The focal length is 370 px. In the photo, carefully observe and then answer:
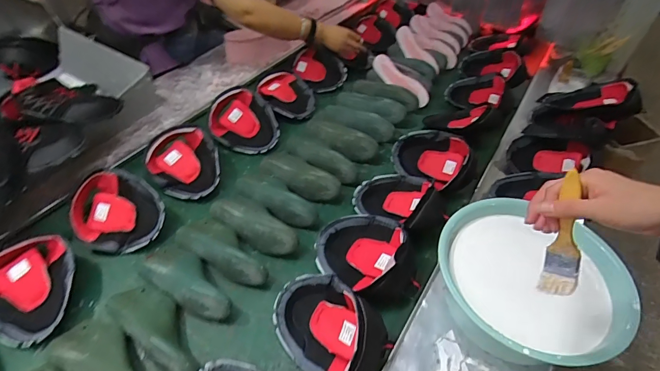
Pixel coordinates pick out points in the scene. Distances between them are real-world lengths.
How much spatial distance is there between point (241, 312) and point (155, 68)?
2.484 ft

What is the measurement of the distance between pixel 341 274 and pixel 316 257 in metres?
0.066

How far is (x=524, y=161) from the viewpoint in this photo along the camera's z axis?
0.928m

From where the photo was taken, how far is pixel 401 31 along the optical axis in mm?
1283

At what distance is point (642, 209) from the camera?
0.371 metres

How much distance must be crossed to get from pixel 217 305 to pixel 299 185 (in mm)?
344

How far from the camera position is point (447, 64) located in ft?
4.418

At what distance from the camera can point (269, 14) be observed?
3.352 ft

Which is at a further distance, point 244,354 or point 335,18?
point 335,18

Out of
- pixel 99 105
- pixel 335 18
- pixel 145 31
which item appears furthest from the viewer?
pixel 335 18

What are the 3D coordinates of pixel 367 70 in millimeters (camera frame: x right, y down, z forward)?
(127, -384, 1240)

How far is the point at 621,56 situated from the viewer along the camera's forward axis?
126.2 cm

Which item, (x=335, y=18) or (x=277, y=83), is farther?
(x=335, y=18)

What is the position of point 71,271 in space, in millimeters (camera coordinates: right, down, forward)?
(-489, 162, 702)

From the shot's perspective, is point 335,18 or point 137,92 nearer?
point 137,92

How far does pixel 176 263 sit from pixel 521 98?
1.073 m

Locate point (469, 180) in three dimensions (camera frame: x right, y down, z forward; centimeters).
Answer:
(35.8, -1.2, 95.1)

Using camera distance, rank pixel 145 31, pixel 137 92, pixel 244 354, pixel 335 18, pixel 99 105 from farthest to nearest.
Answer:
pixel 335 18, pixel 145 31, pixel 137 92, pixel 99 105, pixel 244 354

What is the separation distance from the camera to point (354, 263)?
0.774 metres

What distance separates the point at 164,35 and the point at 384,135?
713mm

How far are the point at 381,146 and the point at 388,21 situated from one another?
0.656 meters

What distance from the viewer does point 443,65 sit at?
1347 mm

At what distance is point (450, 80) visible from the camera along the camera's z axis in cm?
126.4
